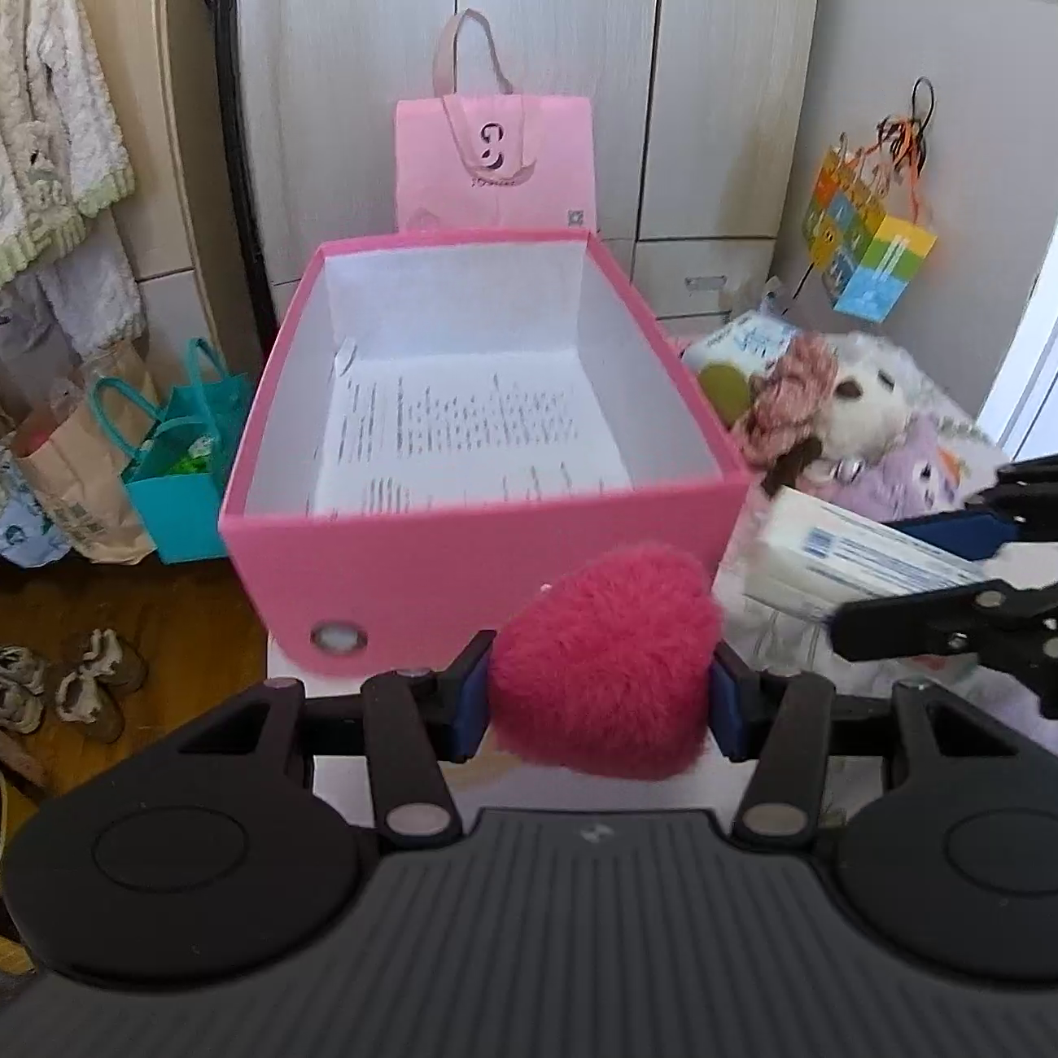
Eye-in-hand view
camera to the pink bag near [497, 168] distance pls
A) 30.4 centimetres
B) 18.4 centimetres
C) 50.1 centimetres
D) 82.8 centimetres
D)
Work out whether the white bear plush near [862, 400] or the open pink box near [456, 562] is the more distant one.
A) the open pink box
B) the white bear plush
B)
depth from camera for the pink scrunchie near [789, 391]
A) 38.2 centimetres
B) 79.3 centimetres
A)
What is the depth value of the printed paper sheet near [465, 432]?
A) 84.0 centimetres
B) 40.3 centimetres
B)
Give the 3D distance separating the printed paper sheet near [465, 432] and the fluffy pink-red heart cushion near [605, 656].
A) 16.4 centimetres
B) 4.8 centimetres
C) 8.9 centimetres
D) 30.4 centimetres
D)
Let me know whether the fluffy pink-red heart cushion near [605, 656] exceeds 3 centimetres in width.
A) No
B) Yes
B)
